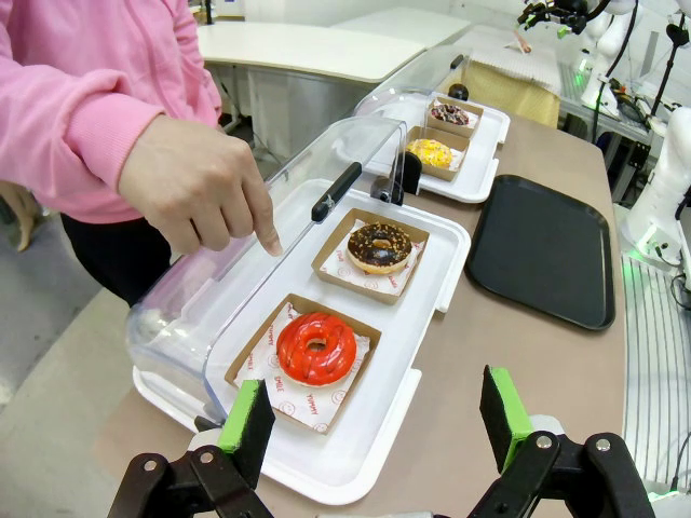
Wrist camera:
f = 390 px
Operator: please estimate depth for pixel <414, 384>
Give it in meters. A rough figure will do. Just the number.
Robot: 0.42
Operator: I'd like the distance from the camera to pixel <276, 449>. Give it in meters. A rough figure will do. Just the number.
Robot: 0.38
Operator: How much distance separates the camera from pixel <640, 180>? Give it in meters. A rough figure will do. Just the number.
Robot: 1.83
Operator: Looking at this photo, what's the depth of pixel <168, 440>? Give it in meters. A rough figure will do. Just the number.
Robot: 0.38
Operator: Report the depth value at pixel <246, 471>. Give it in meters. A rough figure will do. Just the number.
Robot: 0.11
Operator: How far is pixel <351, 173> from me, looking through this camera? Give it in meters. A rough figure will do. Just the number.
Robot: 0.39
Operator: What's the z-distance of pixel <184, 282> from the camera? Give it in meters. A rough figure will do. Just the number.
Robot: 0.32
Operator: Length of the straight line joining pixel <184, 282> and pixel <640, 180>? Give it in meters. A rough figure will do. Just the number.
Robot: 2.48
